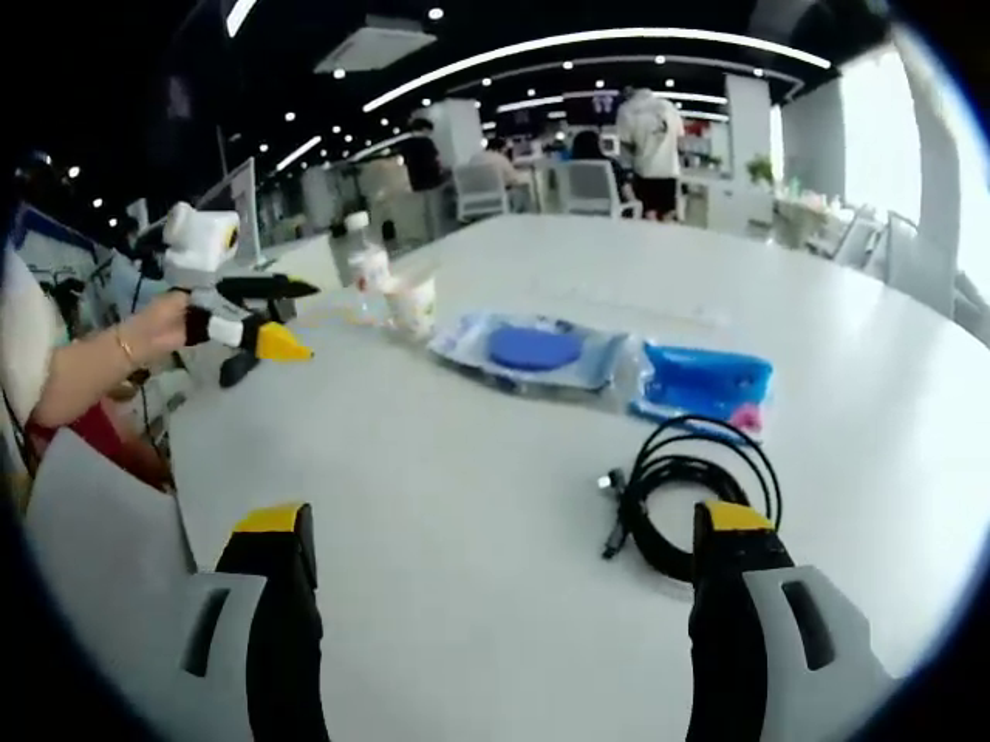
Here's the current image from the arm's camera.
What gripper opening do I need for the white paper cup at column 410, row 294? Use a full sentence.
The estimated width of the white paper cup at column 410, row 294 is 6.0 cm.
